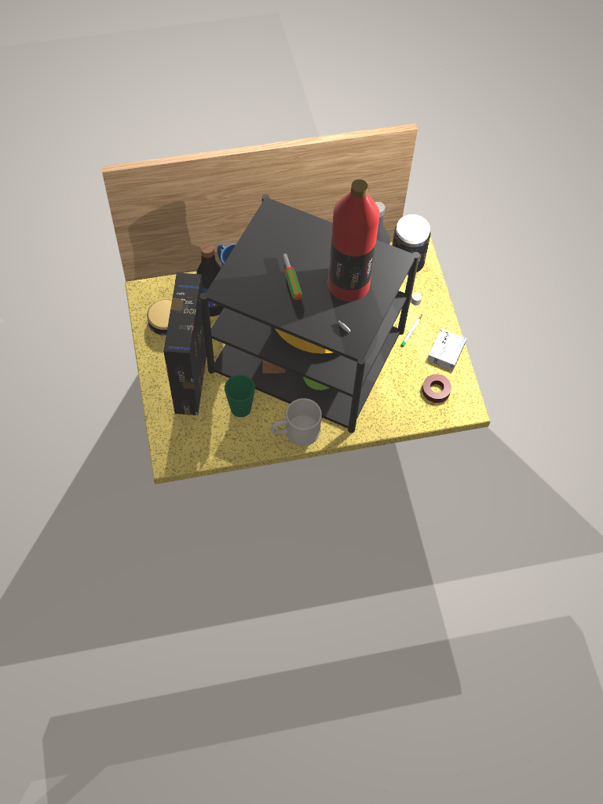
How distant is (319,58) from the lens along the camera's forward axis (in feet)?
13.238

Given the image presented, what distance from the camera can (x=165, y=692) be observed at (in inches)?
112.82

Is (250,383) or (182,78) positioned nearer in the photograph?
(250,383)

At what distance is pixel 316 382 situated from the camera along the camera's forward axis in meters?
2.331

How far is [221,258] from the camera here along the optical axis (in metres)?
2.433

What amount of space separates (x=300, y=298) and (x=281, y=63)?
2.178 metres

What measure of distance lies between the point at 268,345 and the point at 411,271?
35.0 centimetres

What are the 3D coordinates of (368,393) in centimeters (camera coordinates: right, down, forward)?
(15.4, -1.9, 238.1)

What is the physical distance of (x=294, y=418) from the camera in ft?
7.725

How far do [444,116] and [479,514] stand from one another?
5.282 feet

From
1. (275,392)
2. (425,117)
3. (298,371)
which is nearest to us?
(298,371)

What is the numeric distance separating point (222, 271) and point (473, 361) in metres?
1.429

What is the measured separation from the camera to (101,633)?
2.940 meters

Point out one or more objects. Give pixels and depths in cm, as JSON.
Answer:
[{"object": "mug", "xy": [301, 422], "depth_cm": 235.0}, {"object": "cup", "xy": [239, 394], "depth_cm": 235.9}]

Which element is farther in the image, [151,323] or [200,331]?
[151,323]

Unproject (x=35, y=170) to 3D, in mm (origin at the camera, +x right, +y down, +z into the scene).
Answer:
(-957, -833, 3735)

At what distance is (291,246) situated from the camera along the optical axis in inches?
87.00

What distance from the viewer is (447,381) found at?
239.3 cm
